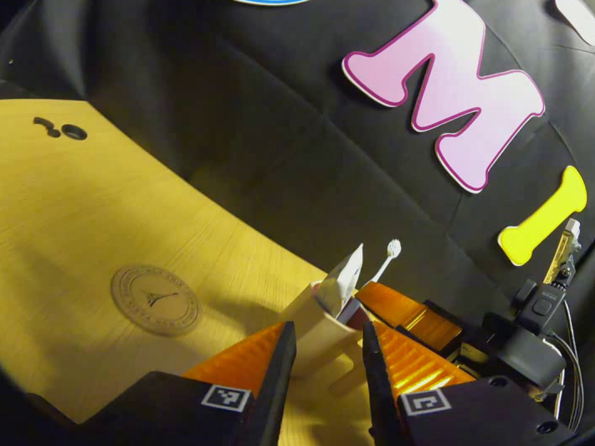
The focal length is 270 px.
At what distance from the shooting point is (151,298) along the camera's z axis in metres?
0.218

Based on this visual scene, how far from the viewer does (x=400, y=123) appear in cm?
37.3

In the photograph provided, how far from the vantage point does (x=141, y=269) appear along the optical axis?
0.239 metres

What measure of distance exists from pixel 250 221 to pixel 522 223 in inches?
23.61

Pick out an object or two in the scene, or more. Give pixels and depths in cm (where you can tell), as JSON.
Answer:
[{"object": "round coaster", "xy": [156, 300], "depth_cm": 22.1}, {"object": "wooden desktop", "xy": [52, 233]}, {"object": "toothpaste tube", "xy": [345, 277]}, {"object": "white toothbrush", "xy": [392, 250]}, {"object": "cream cup", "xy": [321, 346]}]

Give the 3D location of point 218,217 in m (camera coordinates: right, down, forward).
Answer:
(-0.143, -0.009, 0.470)

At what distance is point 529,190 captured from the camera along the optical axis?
0.412 metres

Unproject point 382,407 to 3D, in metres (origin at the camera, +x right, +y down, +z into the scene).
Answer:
(0.026, 0.073, 0.068)

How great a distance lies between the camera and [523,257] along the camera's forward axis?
496mm

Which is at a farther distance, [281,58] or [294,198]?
[294,198]

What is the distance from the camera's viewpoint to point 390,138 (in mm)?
387

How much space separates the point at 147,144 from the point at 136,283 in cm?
35.0

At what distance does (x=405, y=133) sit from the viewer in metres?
0.380

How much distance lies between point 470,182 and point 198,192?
1.708ft

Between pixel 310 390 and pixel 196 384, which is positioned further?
pixel 310 390

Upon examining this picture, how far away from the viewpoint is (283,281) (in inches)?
16.65

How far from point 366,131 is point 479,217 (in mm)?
309

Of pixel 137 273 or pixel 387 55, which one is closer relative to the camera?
pixel 137 273
